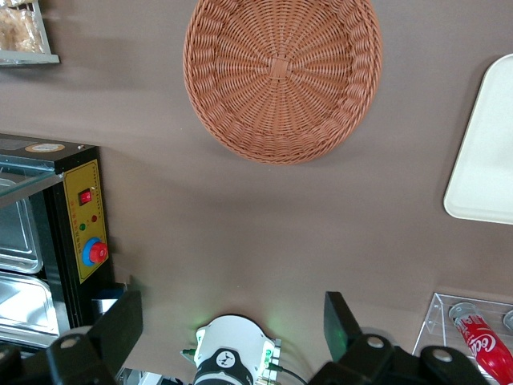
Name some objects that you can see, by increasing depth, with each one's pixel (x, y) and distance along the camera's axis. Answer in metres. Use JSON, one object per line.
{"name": "round wicker basket", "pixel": [280, 82], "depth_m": 0.505}
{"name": "red Coca-Cola bottle", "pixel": [489, 351], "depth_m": 0.510}
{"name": "white plastic tray", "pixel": [480, 188], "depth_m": 0.527}
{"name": "black toaster oven", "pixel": [55, 259], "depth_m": 0.566}
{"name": "metal baking tray", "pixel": [19, 247], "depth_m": 0.609}
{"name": "clear plastic bin", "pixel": [437, 329], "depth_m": 0.645}
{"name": "metal baking tray", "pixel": [28, 314], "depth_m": 0.664}

